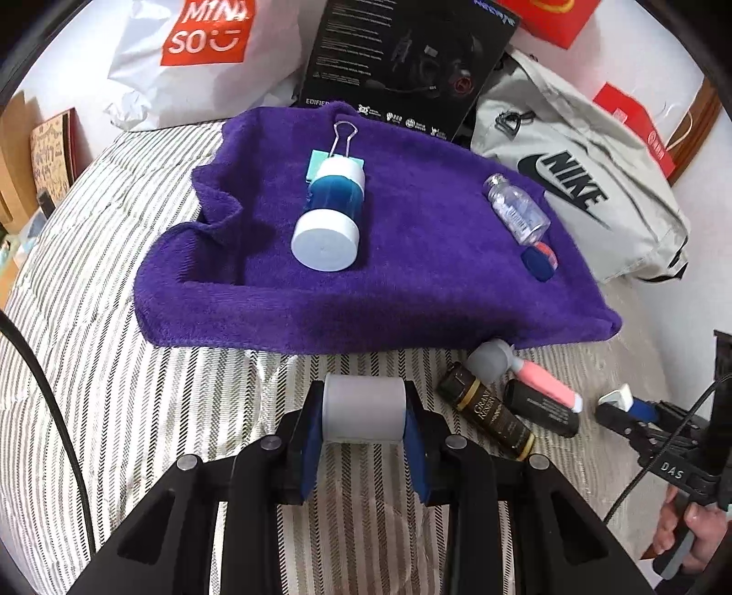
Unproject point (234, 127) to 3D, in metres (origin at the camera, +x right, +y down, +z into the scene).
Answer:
(-0.101, -0.151, 0.168)

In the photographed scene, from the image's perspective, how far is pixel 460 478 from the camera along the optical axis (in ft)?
0.206

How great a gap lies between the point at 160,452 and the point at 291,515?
6.6 centimetres

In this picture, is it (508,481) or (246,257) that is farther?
(246,257)

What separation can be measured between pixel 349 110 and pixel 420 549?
33.4 cm

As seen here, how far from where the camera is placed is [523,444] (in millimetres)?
134

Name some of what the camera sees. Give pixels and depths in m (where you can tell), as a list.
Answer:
- purple towel (412, 293)
- teal binder clip (317, 163)
- clear bottle (517, 211)
- blue-and-white bottle (332, 220): 0.133 m
- black box (403, 69)
- small blue-and-orange jar (540, 261): 0.213 m

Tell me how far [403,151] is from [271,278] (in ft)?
0.614

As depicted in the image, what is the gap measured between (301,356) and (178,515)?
0.319ft

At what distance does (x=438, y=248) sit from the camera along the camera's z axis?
196 millimetres

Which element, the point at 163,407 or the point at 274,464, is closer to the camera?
the point at 274,464

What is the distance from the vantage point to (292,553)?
0.088m

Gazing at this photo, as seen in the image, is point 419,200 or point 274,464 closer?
point 274,464

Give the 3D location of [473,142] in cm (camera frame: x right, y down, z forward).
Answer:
(15.7, -24.7, 31.7)

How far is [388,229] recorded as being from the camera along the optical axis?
0.624 feet

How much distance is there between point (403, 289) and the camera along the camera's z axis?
0.166 metres

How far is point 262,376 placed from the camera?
0.414 feet

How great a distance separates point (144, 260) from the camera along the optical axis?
9.8cm
